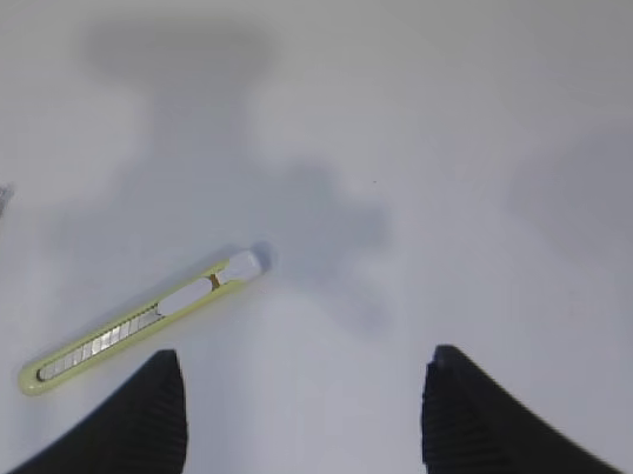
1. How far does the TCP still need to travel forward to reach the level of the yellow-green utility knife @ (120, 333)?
Approximately 0.138 meters.
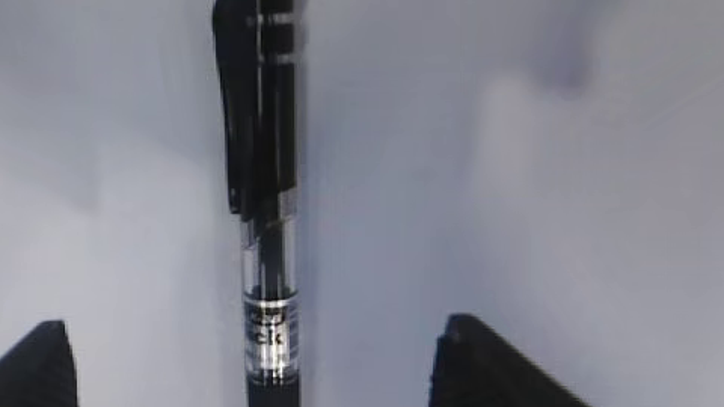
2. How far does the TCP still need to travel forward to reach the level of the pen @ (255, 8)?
Approximately 0.041 meters.
